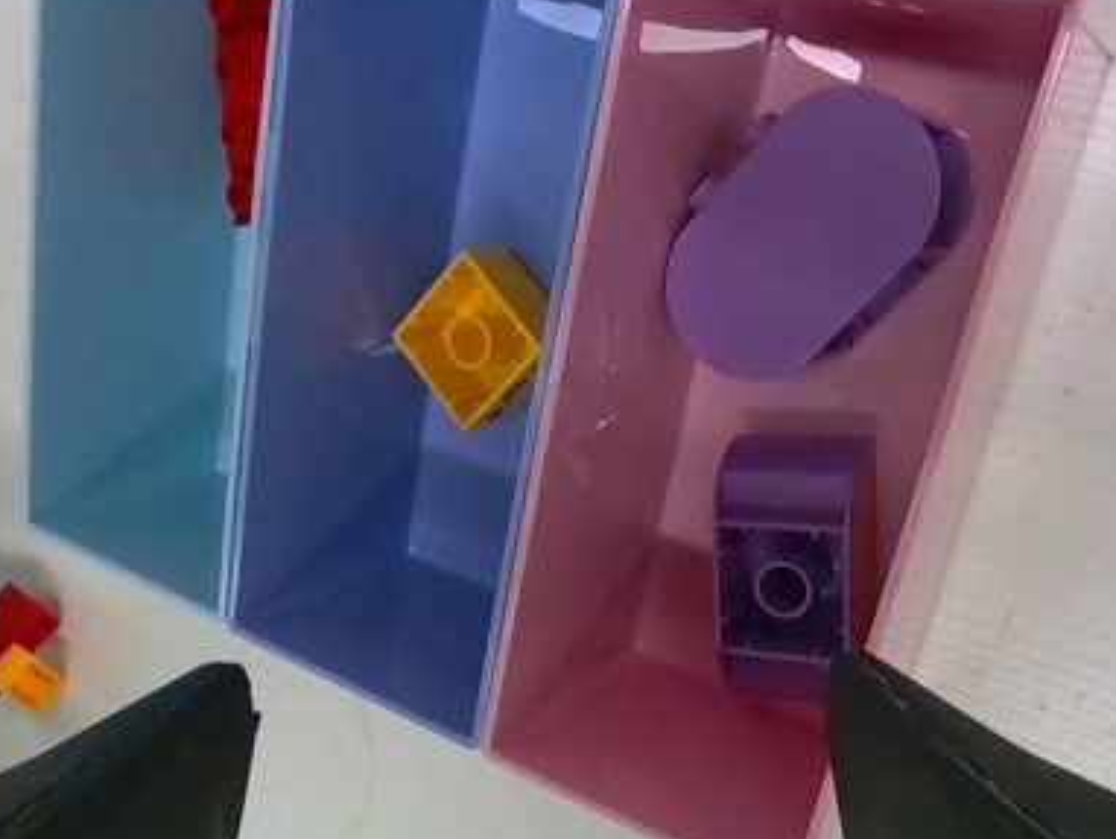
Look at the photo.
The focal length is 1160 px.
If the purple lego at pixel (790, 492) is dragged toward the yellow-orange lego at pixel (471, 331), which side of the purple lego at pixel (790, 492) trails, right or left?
right
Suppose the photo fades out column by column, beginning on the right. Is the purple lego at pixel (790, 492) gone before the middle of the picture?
yes
